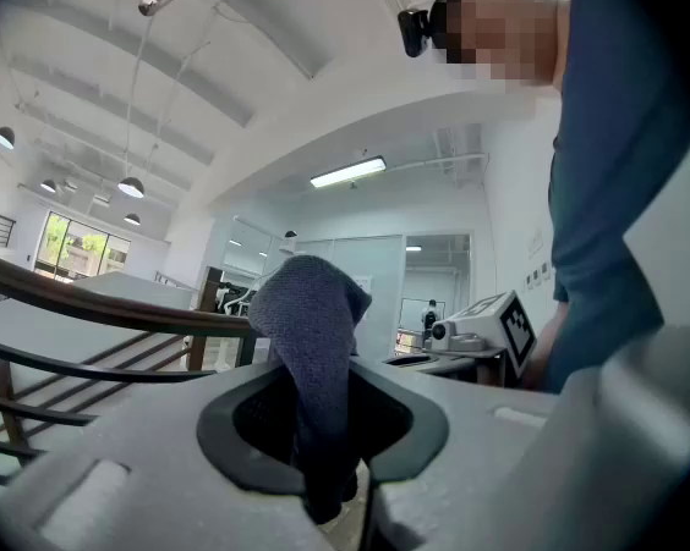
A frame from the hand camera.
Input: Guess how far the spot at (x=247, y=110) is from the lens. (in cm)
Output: Approximately 210.5 centimeters
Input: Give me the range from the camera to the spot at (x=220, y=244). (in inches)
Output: Approximately 107.4 inches
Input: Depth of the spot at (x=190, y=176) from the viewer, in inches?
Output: Approximately 135.4 inches
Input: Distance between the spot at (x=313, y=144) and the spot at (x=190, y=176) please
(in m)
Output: Approximately 4.656 meters
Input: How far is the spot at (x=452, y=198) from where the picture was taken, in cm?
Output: Approximately 269.1 centimeters
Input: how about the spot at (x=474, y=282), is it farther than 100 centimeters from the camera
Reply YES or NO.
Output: YES
